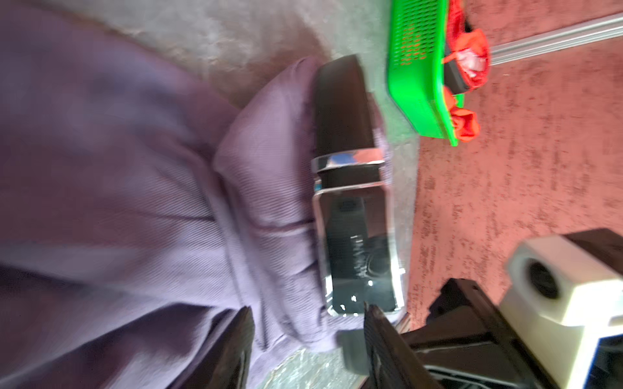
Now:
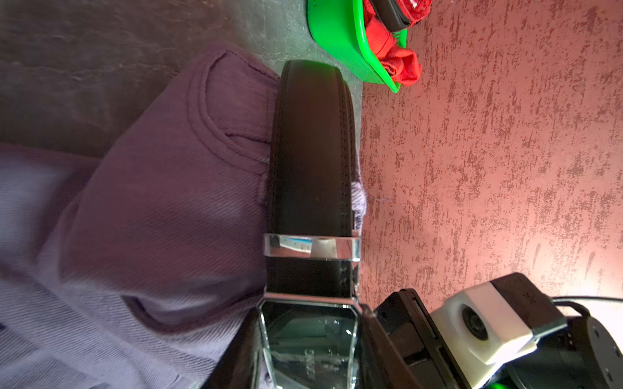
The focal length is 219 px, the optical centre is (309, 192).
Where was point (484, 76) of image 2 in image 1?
[548, 136]
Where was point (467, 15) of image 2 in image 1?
[522, 85]
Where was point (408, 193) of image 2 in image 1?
[468, 247]
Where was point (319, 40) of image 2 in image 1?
[394, 94]
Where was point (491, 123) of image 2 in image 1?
[561, 180]
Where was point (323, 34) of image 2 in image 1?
[399, 90]
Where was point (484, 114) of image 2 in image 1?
[552, 171]
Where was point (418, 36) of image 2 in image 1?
[473, 101]
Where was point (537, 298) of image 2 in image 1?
moved
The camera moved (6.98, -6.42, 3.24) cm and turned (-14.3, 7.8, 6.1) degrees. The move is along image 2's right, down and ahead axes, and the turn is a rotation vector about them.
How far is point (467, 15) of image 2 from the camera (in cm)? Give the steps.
Same point in image 1: (522, 85)
Lens distortion: small, but non-square pixels can throw off triangulation
Estimated depth ≈ 52.2 cm
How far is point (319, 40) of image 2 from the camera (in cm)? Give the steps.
Same point in image 1: (394, 94)
Lens distortion: small, but non-square pixels can throw off triangulation
Estimated depth ≈ 35.3 cm
